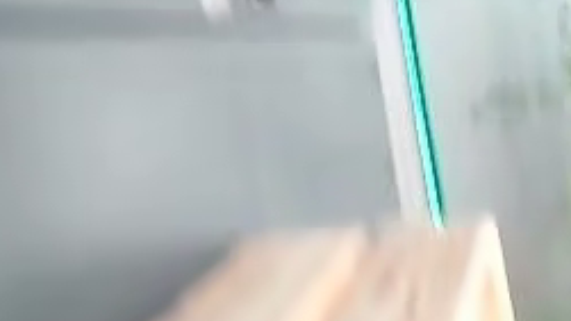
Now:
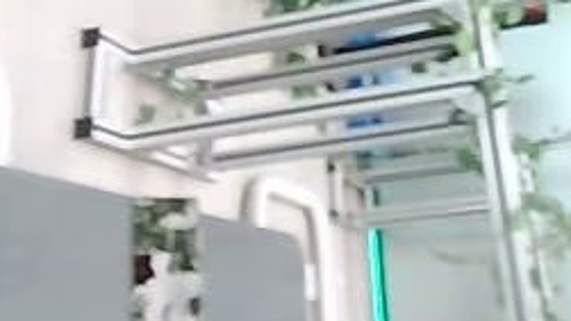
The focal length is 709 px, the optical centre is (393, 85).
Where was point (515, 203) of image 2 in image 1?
out of view
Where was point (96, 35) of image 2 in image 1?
out of view
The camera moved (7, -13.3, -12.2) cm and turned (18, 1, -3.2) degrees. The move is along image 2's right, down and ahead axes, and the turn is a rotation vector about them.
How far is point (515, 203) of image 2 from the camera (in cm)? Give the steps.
Match in image 1: out of view, so can't triangulate
Depth ≈ 94.5 cm
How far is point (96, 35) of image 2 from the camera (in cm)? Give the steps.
Match in image 1: out of view, so can't triangulate
Depth ≈ 110.0 cm
